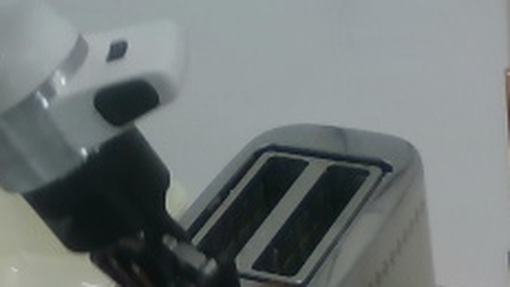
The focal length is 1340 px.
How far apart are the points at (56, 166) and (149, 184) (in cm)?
5.8
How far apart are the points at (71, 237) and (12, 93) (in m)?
0.097
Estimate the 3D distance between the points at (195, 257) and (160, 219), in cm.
2.8
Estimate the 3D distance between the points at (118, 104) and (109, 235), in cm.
7.9
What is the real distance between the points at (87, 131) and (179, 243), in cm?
9.2
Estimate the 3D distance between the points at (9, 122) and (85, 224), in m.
0.076
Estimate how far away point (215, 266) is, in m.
0.728
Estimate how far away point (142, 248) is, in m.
0.746
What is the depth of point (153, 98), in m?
0.684
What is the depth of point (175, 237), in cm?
74.0
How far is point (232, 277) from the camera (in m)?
0.737
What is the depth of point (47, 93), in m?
0.687
